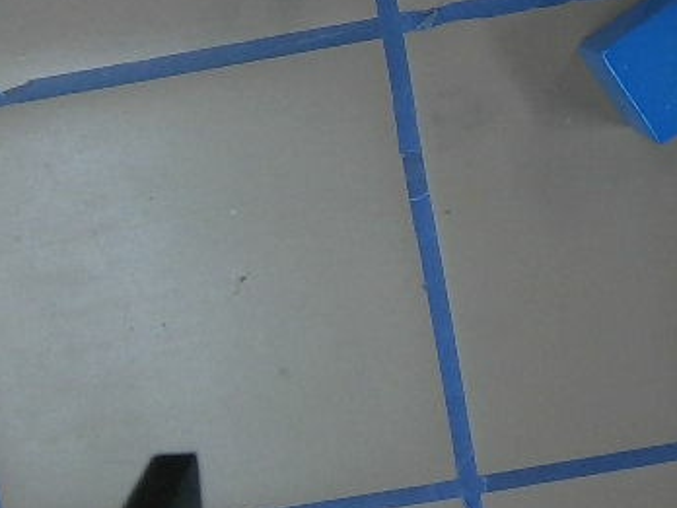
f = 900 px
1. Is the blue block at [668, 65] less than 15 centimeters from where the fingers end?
nope
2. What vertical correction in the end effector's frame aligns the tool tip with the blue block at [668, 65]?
6.5 centimeters up
